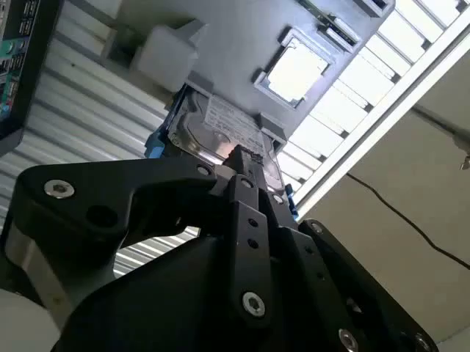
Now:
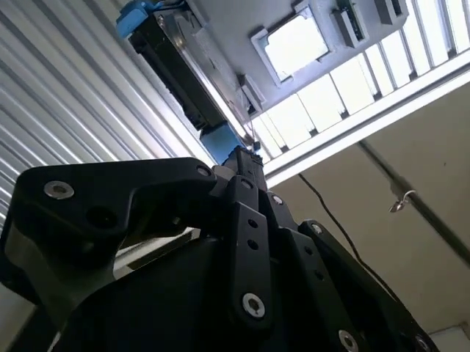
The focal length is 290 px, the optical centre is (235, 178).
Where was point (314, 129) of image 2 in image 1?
[344, 131]
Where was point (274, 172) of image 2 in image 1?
[320, 182]
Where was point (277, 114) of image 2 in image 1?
[304, 132]
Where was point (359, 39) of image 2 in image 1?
[352, 45]
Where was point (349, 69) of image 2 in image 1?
[356, 67]
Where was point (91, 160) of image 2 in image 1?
hidden
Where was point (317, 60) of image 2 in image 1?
[322, 75]
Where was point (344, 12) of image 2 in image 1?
[328, 28]
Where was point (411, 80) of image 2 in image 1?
[426, 49]
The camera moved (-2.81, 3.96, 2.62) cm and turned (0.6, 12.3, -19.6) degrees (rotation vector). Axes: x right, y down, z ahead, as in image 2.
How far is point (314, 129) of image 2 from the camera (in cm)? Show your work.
Same point in image 1: (344, 131)
Lens distortion: small
With the camera's turn undone = (344, 131) rotated by (-0.6, -12.3, 19.6) degrees = (287, 163)
Parallax in y = 163 − 129 = 34 px
Pixels from centre = 163 − 178 = -15 px
Depth = (focal length × move down − pixels from centre × move ahead) ÷ parallax = (290 × 3.96 − (-15) × 2.62) ÷ 34 = (1148.4 − (-39.3)) ÷ 34 = 1187.7 ÷ 34 = 34.9 cm
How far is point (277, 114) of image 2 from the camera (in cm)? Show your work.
Same point in image 1: (304, 132)
Lens distortion: small
With the camera's turn undone = (304, 132) rotated by (-0.6, -12.3, 19.6) degrees = (252, 151)
Parallax in y = 151 − 114 = 37 px
Pixels from centre = 151 − 178 = -27 px
Depth = (focal length × move down − pixels from centre × move ahead) ÷ parallax = (290 × 3.96 − (-27) × 2.62) ÷ 37 = (1148.4 − (-70.74)) ÷ 37 = 1219.14 ÷ 37 = 32.9 cm
